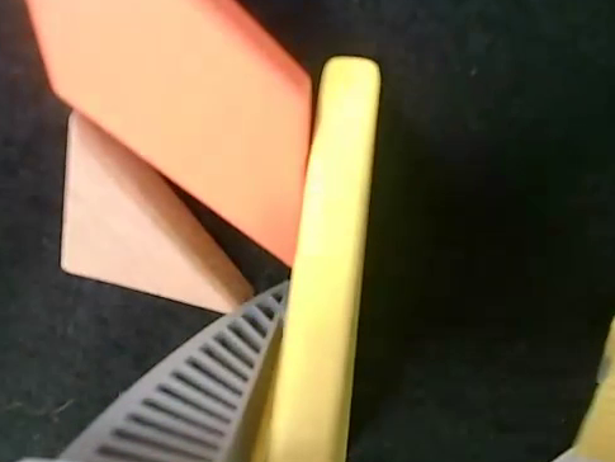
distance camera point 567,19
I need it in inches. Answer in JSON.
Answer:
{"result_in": 3.3}
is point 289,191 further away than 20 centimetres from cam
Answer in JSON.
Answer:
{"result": false}
